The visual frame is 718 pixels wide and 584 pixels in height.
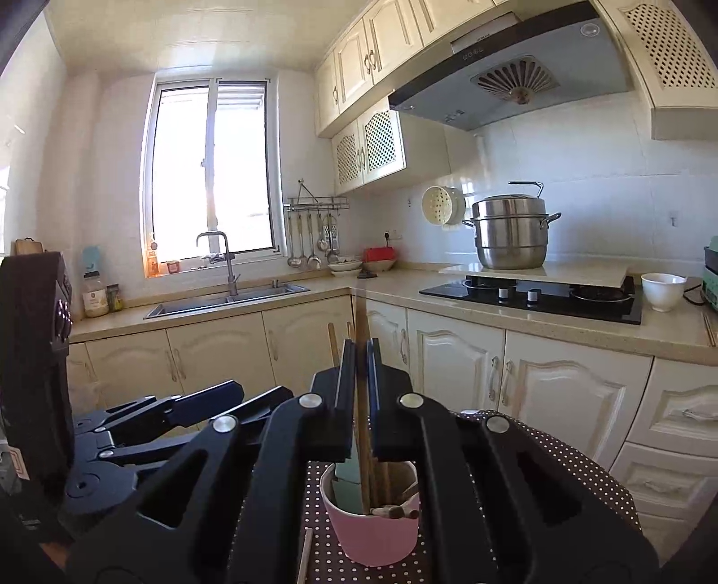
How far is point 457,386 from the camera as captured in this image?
80.3 cm

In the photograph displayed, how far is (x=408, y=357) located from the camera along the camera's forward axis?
101.8 centimetres

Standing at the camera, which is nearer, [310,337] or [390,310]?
[390,310]

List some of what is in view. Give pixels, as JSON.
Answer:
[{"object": "cup", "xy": [373, 535]}, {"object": "long wooden stick", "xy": [361, 395]}, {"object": "white bowl", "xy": [663, 290]}]

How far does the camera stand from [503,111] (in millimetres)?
969

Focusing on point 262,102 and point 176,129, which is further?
point 262,102

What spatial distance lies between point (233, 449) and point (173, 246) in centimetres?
181.8

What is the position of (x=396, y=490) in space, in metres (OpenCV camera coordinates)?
(0.030, 0.180, 0.182)

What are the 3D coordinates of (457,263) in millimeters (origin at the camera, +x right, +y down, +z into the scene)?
(538, -74, 1472)

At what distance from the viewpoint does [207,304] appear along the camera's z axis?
1229 mm

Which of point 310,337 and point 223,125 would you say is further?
point 223,125

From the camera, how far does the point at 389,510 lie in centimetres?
14.8

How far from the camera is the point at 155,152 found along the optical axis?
1.33 m

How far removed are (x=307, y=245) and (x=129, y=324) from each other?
3.973 ft

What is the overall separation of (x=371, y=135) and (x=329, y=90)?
0.52 m

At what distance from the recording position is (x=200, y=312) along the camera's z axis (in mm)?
984

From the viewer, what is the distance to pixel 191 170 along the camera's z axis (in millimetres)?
1476

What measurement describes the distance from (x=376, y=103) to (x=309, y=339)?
1.29 m
